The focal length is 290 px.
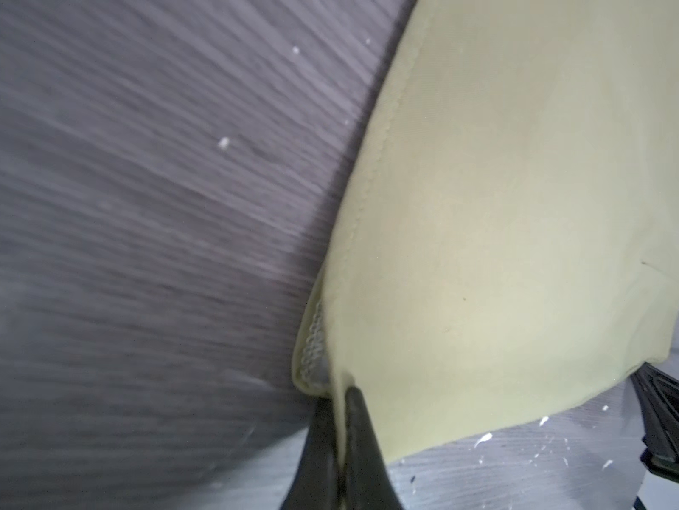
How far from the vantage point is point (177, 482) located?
7.8 cm

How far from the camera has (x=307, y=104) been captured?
0.071 meters

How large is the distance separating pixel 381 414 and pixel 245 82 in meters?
0.111

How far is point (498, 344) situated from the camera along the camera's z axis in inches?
5.16

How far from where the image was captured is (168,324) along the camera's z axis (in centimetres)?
6.8

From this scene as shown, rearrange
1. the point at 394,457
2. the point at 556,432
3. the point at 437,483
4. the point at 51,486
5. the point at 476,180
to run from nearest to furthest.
the point at 51,486
the point at 476,180
the point at 394,457
the point at 437,483
the point at 556,432

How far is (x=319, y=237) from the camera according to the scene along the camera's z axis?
0.082m

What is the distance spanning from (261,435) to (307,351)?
27 millimetres

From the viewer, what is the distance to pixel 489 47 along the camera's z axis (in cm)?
8.3

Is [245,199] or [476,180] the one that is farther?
[476,180]

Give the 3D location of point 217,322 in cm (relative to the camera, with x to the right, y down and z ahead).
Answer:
(-3.1, 1.6, 7.3)

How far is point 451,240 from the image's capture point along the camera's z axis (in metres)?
0.095

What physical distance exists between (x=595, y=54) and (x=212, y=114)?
13.7cm

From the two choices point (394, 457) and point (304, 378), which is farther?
point (394, 457)

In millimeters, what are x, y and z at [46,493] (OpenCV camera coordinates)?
(-64, 48, 63)

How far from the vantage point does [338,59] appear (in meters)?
0.072

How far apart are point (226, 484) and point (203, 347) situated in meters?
0.043

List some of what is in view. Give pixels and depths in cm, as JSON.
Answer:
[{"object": "olive cloth", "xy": [514, 221], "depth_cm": 10.6}]
